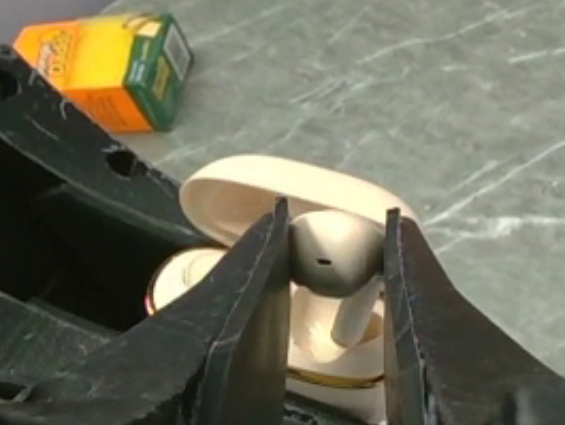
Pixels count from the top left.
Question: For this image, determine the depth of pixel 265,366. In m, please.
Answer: roughly 0.091 m

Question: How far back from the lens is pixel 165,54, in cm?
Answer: roughly 57.8 cm

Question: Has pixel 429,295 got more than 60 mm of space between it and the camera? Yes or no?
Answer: yes

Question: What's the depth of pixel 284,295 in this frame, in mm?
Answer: roughly 107 mm

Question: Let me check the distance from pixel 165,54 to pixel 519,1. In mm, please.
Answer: roughly 249 mm

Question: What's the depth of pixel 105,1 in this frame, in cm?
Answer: roughly 73.1 cm

